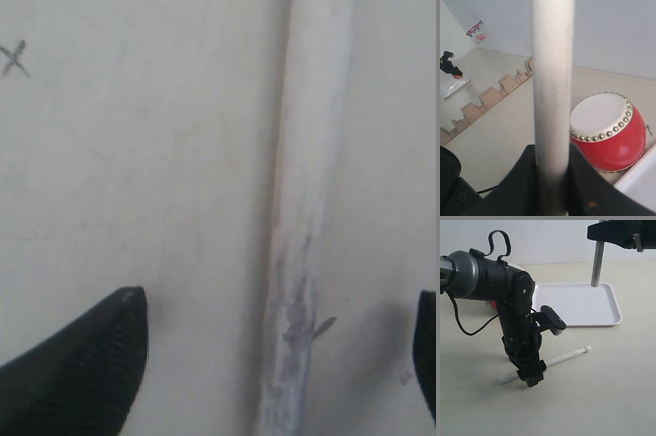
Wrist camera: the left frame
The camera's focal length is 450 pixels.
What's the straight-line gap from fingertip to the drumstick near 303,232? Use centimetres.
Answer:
2.5 cm
